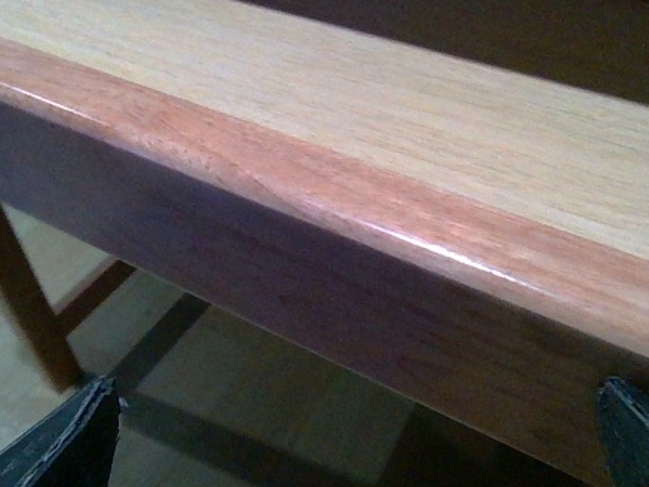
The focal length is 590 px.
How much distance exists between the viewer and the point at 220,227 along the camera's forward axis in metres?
0.130

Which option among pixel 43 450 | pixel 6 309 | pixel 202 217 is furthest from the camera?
pixel 6 309

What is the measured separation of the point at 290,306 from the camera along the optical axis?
136 mm

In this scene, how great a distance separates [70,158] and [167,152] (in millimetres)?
33

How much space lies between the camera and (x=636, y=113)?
174mm

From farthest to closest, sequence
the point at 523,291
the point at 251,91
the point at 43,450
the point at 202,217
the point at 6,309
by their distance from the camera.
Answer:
the point at 6,309
the point at 251,91
the point at 202,217
the point at 523,291
the point at 43,450

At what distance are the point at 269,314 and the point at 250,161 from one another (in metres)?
0.039

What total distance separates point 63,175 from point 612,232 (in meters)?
0.132

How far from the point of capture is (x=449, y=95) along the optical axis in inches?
6.95

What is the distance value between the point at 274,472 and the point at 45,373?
0.346 m

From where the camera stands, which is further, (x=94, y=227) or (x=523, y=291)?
(x=94, y=227)

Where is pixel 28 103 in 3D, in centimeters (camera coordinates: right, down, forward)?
(-7.0, -3.3, 13.9)

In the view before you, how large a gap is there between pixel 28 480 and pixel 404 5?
199 mm

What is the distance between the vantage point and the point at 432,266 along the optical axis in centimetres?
10.7

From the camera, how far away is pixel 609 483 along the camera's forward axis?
117 mm

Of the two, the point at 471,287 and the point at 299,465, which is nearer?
the point at 471,287

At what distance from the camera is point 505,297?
103 mm

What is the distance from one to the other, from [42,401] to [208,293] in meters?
0.790

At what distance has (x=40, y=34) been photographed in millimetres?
187

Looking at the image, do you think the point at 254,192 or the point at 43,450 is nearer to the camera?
the point at 43,450

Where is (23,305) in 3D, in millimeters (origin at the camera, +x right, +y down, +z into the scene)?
(-376, 77, 721)

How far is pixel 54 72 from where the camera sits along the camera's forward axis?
0.484ft

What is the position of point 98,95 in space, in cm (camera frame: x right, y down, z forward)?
(-5.4, -3.5, 14.0)
